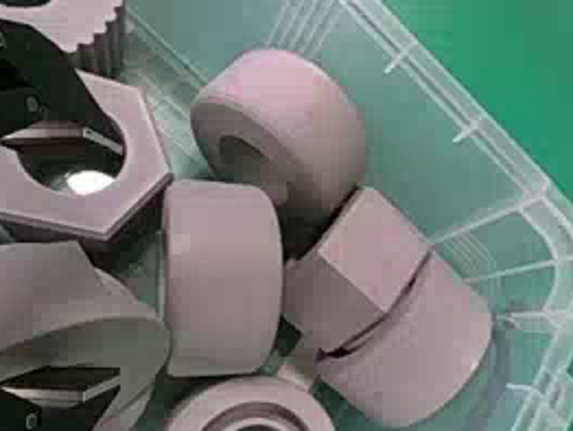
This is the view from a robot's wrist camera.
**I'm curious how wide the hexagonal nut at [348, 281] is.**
49mm

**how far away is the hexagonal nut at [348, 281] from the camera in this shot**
238mm

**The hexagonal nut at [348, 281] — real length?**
83mm

